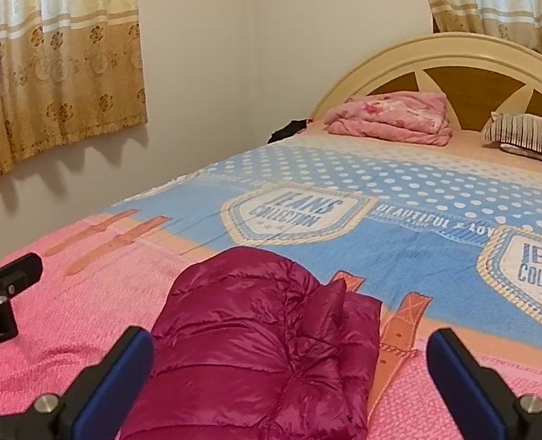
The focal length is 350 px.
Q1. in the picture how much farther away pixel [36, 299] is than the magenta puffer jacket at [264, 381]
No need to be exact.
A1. ~23 cm

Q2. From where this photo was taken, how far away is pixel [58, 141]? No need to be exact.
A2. ~125 cm

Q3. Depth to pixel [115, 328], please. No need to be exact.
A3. ~43 cm

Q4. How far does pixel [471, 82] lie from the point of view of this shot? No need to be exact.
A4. ~148 cm

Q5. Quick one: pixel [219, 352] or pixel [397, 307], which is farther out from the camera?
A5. Pixel [397, 307]

